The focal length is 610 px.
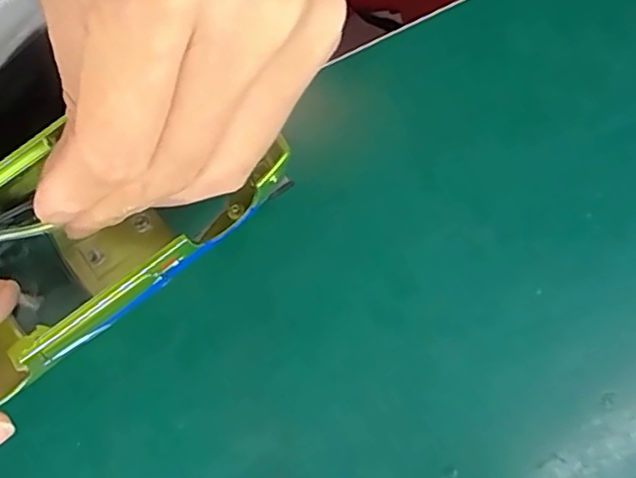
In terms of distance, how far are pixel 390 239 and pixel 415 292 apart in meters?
0.02

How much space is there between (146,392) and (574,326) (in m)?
0.14

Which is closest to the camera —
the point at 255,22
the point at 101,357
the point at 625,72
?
the point at 255,22

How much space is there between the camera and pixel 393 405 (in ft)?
0.65

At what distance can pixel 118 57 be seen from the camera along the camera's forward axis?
11.3 centimetres

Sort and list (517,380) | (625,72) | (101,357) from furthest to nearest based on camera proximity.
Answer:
1. (625,72)
2. (517,380)
3. (101,357)

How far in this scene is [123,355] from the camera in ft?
0.62

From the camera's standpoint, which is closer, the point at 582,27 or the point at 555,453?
the point at 555,453

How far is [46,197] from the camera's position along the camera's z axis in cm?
14.8

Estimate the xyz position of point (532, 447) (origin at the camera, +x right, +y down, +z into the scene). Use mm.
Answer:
(65, 65, 203)

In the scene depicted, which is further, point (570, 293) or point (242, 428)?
point (570, 293)

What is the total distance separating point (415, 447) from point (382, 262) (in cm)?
5.9

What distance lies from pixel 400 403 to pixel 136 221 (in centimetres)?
10.2

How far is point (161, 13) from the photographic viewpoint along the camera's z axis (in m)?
0.11

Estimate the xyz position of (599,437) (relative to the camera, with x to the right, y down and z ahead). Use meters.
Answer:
(0.086, 0.062, 0.206)

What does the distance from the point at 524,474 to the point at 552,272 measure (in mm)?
65

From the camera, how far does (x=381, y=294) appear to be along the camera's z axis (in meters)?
0.21

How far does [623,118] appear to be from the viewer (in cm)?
23.0

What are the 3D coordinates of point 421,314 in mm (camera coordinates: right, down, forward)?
(32, 24, 206)

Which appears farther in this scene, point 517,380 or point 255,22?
point 517,380

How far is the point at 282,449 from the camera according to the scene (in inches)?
7.52

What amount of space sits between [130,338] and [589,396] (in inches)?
5.82

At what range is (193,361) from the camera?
192 mm
